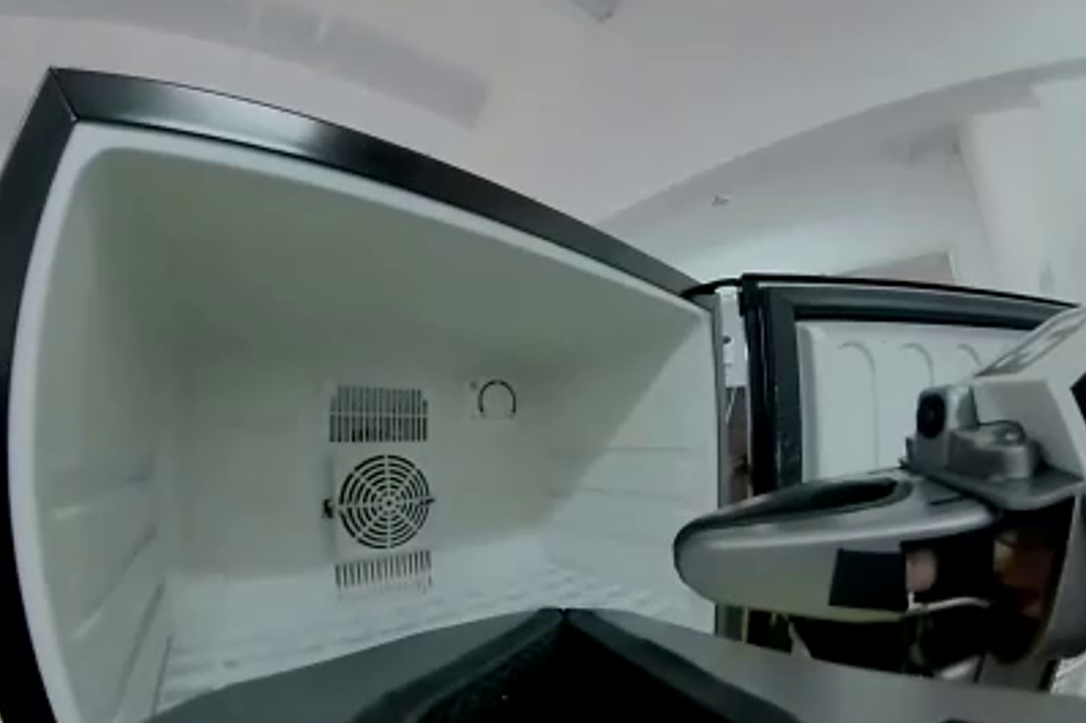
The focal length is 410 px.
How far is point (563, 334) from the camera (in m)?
0.353
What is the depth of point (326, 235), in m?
0.166
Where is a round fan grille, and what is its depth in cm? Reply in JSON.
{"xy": [388, 506], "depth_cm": 34.5}
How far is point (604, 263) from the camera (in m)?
0.240
